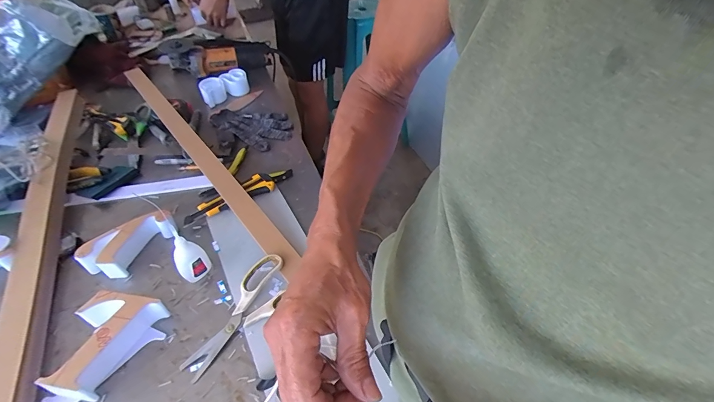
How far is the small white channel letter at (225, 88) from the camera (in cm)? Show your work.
Endpoints: (201, 95), (247, 77)
True size: about 13.0 cm
Size in pixels = sqrt((247 - 201)^2 + (95 - 77)^2) = 49 px
Focal length: about 360 px
Distance from the camera = focal length * true size / size in pixels = 360 * 13.0 / 49 = 95.5 cm
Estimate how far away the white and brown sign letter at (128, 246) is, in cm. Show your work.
Endpoints: (84, 268), (175, 222)
True size: about 16.3 cm
Size in pixels = sqrt((175 - 84)^2 + (268 - 222)^2) = 102 px
Distance from the camera = focal length * true size / size in pixels = 360 * 16.3 / 102 = 57.5 cm
